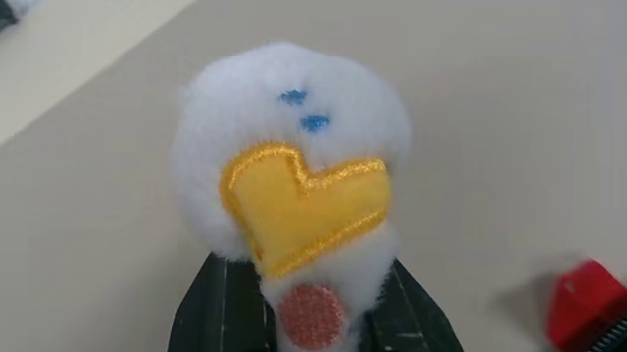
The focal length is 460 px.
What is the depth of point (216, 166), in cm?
7.0
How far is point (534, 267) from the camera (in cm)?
15.0
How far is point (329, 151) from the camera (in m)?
0.067
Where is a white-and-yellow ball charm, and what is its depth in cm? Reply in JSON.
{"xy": [291, 158], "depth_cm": 6.6}
